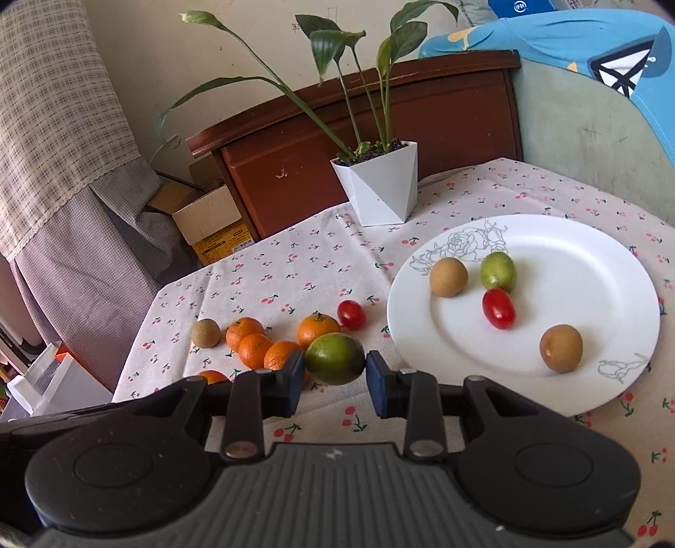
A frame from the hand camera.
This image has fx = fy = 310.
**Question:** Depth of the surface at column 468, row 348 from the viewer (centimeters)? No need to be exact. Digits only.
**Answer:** 18

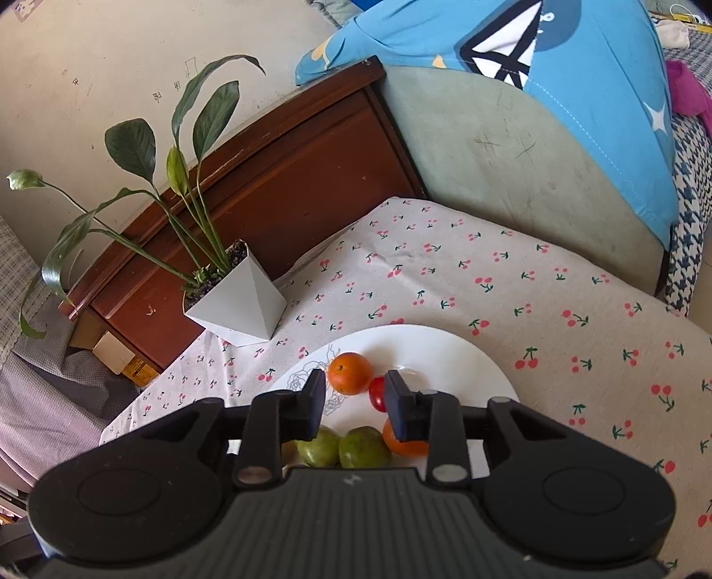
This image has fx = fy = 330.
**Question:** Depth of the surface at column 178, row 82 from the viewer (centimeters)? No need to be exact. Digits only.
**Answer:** 54

